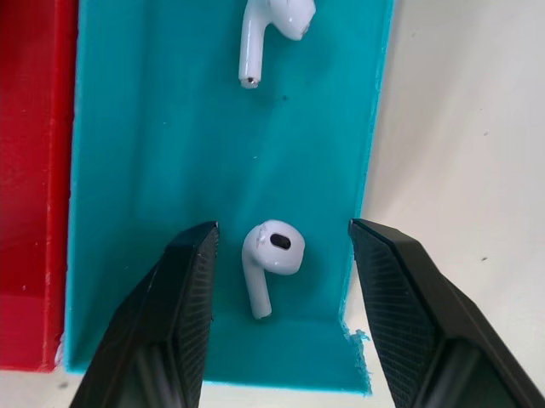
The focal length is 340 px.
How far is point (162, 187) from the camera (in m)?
0.115
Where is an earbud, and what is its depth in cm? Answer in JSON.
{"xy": [271, 261], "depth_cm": 10.8}
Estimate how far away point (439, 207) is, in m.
0.123
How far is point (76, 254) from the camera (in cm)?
8.1
